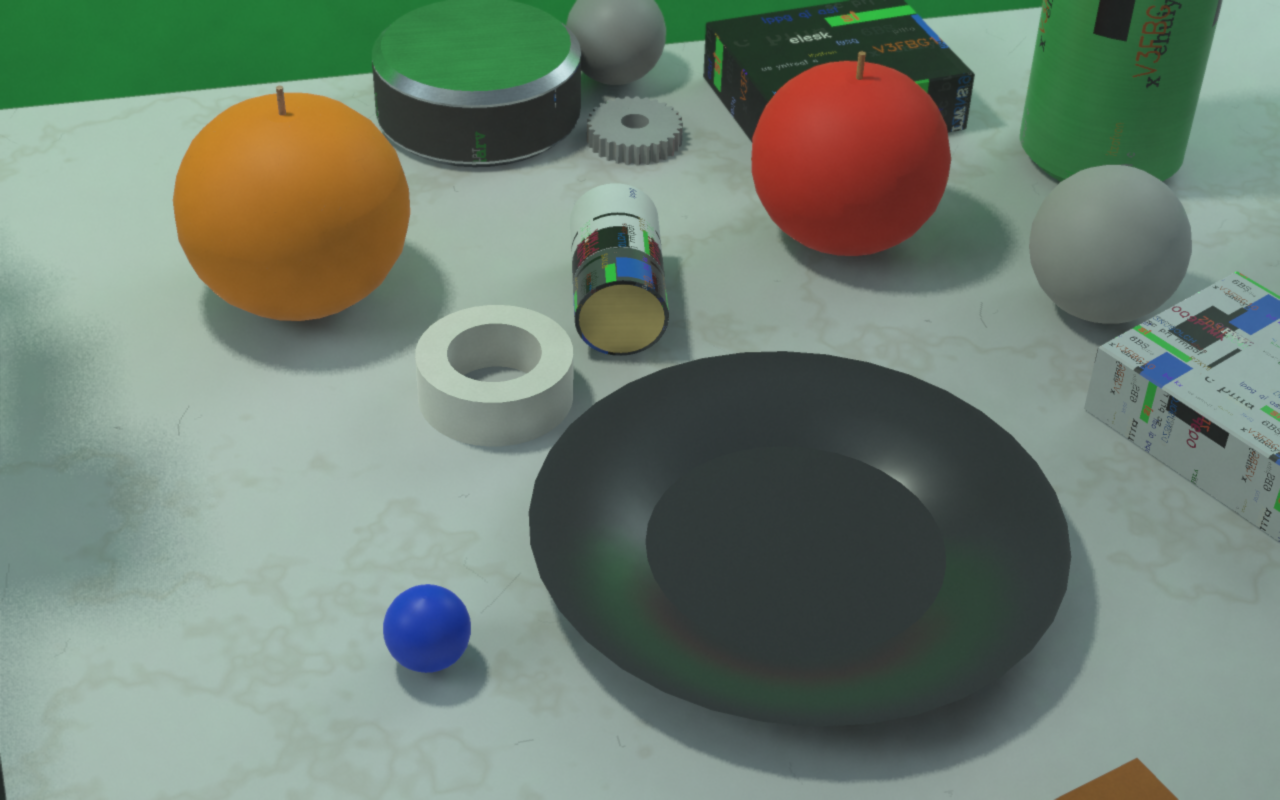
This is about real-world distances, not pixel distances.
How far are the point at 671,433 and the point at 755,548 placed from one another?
0.177 feet

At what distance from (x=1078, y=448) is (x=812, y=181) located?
0.134 metres

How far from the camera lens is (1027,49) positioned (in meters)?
0.839

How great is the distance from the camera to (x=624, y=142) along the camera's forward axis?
0.754 meters

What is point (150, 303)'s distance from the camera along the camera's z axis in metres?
0.679

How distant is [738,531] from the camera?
1.931ft

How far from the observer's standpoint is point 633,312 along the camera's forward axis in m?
0.650

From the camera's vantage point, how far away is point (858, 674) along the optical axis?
53.5cm

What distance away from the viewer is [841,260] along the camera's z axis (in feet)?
2.329

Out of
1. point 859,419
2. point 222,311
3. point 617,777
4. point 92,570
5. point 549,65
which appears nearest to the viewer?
point 617,777

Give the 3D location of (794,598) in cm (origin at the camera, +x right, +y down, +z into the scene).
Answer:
(4.7, 6.0, 56.7)

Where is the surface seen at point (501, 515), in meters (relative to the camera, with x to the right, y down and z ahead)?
(-0.044, 0.037, 0.598)

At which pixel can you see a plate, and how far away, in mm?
[799, 538], 587 mm

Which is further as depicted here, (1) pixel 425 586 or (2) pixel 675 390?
(2) pixel 675 390

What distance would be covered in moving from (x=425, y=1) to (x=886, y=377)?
21.97 inches

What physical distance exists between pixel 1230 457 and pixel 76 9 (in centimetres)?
71.7

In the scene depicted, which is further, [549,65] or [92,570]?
[549,65]

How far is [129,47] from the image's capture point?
107.2cm

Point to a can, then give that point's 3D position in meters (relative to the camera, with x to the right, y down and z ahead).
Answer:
[477,82], at (-0.064, -0.125, 0.737)
